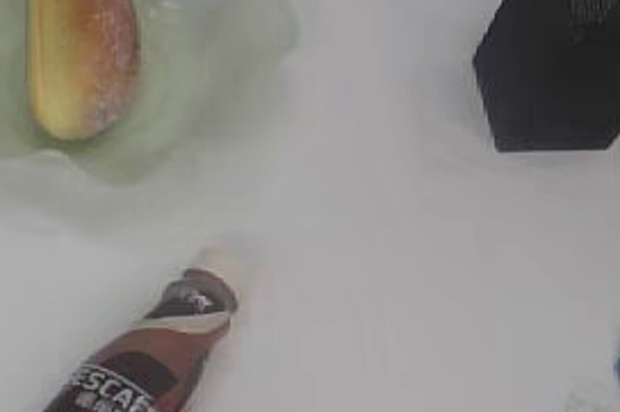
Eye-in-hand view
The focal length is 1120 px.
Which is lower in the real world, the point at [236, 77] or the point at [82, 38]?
The point at [236, 77].

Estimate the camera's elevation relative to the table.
512 millimetres.

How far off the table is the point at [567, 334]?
0 millimetres.

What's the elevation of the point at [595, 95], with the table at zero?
51 millimetres.

